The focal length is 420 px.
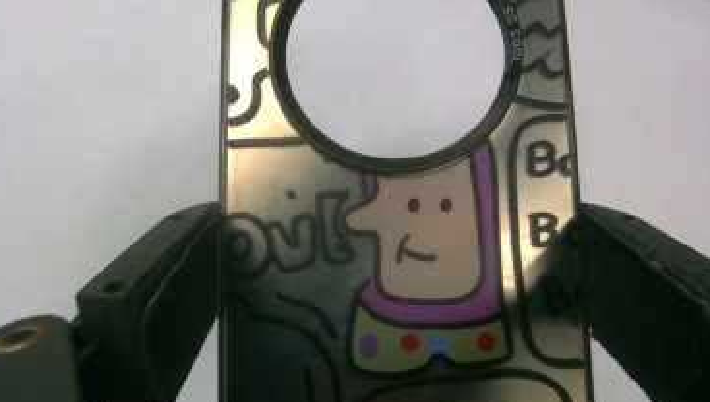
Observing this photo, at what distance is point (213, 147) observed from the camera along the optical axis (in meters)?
0.197

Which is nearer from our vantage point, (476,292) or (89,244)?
(476,292)

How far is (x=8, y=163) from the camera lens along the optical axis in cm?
19.2

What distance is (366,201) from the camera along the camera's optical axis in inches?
3.27

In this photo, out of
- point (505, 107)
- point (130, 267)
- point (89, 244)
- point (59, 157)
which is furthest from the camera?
point (59, 157)

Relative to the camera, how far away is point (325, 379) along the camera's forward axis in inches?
3.13

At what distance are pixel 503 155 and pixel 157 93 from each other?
0.624ft

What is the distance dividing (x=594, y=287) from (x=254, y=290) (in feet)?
0.216

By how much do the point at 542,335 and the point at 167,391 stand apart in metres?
0.069

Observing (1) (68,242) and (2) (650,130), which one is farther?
(2) (650,130)

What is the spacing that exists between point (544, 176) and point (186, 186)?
0.153 meters

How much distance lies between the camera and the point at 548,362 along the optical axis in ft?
0.266

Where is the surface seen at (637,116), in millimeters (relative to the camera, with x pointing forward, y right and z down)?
(208, 141, -42)

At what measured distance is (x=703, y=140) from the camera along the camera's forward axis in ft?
0.659

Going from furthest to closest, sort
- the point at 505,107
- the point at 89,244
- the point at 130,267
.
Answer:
the point at 89,244 → the point at 505,107 → the point at 130,267

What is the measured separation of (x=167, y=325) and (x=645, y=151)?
0.216m

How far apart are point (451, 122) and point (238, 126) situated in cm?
14.2

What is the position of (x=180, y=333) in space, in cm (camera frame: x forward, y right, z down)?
(7.2, -3.0, 2.3)

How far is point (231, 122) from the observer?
0.085m

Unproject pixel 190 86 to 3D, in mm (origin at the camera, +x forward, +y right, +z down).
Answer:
(217, -85, -60)

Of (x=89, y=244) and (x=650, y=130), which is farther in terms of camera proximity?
(x=650, y=130)

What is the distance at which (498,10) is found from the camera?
0.088 metres

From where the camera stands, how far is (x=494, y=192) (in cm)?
8.4
